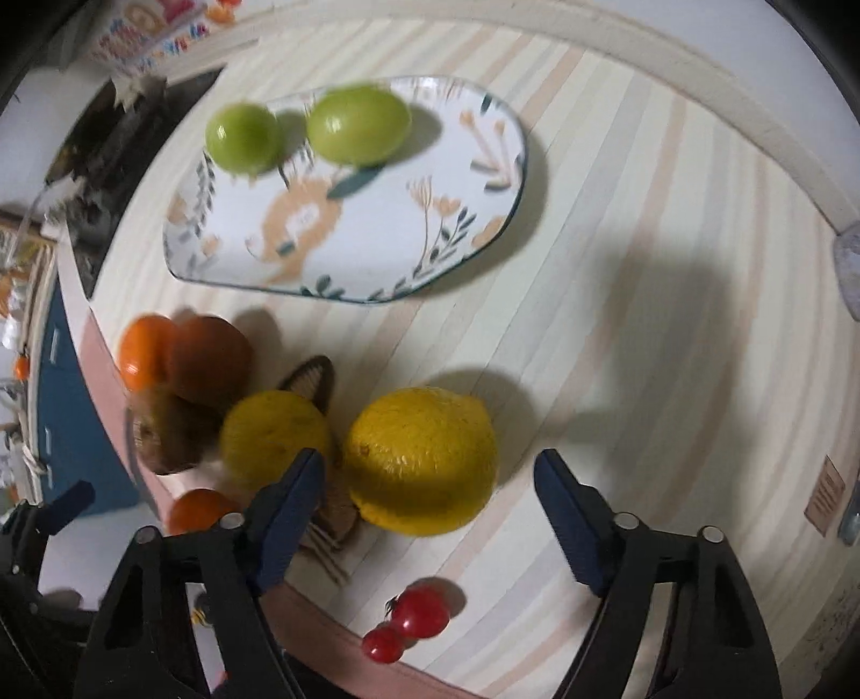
**Order the lemon at (419,452) and the glossy oblong floral plate at (315,227) by distance to the camera: which is closest? Tell me briefly.**
the lemon

**8 cm: is the lemon at (419,452) wider than that? Answer yes or no.**
No.

**Please give distance of the lemon at (419,452) from the glossy oblong floral plate at (315,227). Answer in a sentence.**
It's about 15.0 cm.

